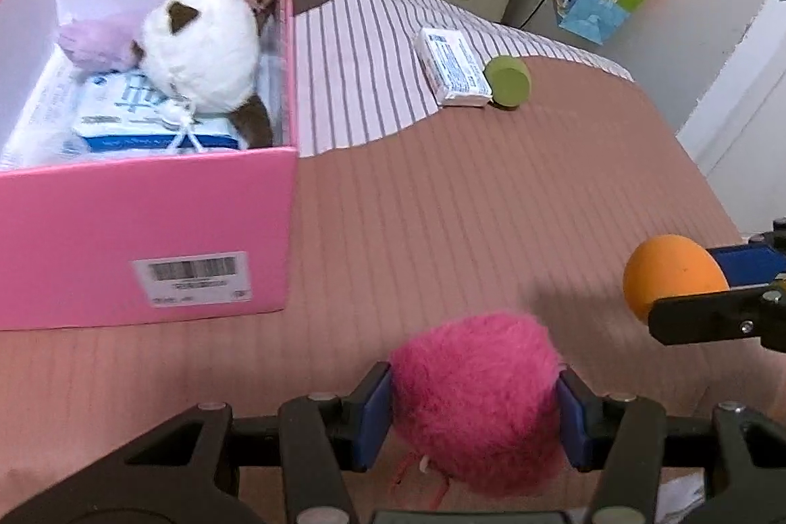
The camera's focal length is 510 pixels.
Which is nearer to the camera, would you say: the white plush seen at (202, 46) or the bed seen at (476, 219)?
The white plush
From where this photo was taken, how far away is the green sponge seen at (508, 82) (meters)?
0.391 m
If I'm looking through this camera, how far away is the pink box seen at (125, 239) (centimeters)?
16.0 cm
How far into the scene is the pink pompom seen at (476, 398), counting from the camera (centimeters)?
13.1 cm
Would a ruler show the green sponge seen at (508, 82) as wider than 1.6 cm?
Yes
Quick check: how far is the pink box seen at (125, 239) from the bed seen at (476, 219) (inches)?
8.4 in
